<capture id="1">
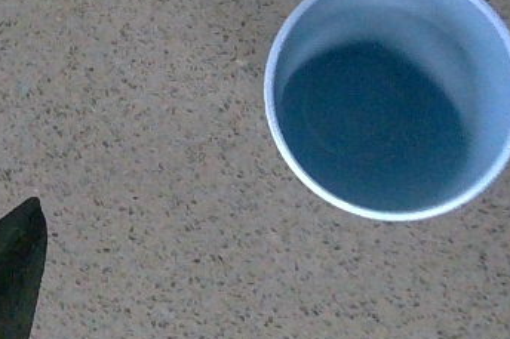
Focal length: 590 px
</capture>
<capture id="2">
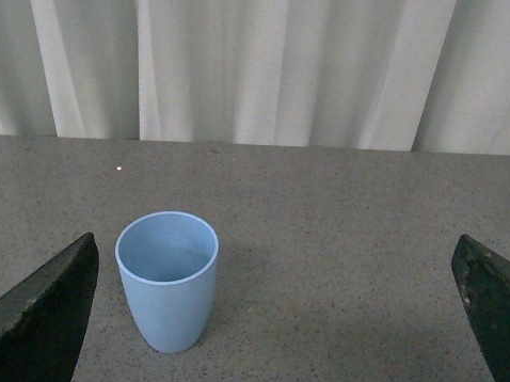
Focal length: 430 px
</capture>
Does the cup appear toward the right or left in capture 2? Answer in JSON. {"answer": "left"}
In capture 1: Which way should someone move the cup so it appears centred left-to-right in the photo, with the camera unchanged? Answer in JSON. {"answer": "left"}
